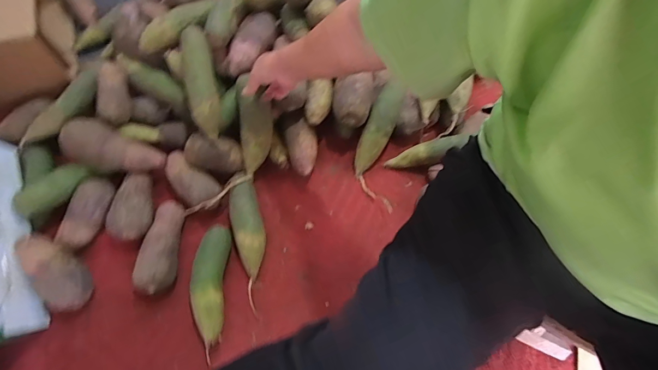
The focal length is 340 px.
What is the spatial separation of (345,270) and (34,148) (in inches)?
26.57

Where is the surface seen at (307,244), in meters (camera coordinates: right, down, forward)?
(-0.043, 0.121, 0.696)

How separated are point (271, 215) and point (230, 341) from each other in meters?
0.246

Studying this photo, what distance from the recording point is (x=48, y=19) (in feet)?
3.068

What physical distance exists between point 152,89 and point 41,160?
25.6cm

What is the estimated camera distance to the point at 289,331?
62.0cm

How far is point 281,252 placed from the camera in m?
0.683

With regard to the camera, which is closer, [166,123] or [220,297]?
[220,297]

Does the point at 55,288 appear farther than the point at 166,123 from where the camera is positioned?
No

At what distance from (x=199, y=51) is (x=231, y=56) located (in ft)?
0.185

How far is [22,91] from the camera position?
770 mm

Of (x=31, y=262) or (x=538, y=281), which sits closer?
(x=538, y=281)

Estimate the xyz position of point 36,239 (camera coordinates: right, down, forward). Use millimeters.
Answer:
(-511, 96, 600)

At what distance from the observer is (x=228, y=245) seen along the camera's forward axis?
0.645 m

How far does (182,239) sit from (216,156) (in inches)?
6.89

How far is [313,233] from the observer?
708 mm

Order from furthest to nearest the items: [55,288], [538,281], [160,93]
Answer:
[160,93]
[55,288]
[538,281]

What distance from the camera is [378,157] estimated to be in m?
0.765

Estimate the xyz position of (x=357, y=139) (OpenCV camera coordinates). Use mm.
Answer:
(65, -103, 776)

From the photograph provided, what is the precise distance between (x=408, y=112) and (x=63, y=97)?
713 millimetres

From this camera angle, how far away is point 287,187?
0.749 meters

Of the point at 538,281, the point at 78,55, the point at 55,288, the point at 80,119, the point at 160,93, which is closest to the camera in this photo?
the point at 538,281

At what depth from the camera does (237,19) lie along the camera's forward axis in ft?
2.233
